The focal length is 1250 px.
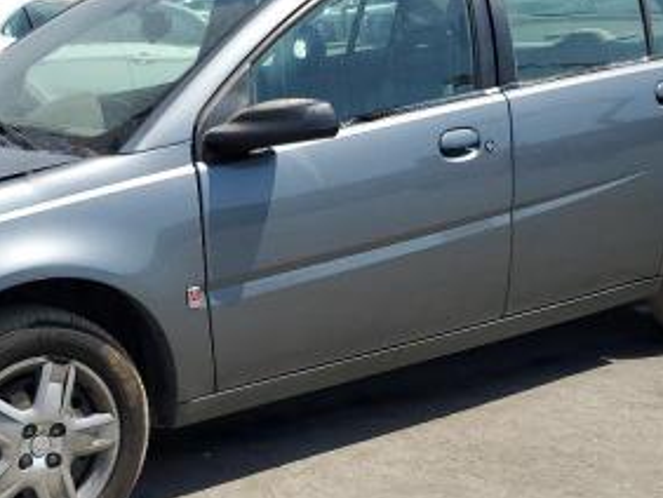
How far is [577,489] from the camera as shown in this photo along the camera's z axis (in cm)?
392

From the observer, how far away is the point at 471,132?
418 centimetres

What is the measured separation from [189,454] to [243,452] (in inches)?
7.3

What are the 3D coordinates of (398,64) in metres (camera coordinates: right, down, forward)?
(0.21, -0.60, 4.15)

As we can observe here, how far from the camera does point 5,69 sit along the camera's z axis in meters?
4.55

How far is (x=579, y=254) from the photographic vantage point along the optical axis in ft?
14.9

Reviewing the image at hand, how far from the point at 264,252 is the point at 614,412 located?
5.18 feet

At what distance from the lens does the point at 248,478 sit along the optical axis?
159 inches

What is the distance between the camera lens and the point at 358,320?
3966mm

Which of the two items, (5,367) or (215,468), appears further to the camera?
(215,468)

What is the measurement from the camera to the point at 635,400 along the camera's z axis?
470 centimetres

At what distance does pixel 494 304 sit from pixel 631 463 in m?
0.67

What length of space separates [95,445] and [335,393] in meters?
1.53

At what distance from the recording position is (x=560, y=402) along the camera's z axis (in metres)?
4.69

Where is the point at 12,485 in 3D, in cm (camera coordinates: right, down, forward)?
(-86, 64, 332)

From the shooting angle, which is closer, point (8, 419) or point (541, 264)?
point (8, 419)

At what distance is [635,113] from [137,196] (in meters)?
2.03

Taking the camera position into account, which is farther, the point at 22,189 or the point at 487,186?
the point at 487,186

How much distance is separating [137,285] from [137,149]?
16.1 inches

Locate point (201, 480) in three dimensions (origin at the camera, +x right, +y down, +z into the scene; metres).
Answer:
(-0.42, 0.75, 4.03)

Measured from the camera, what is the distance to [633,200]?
4.68 metres
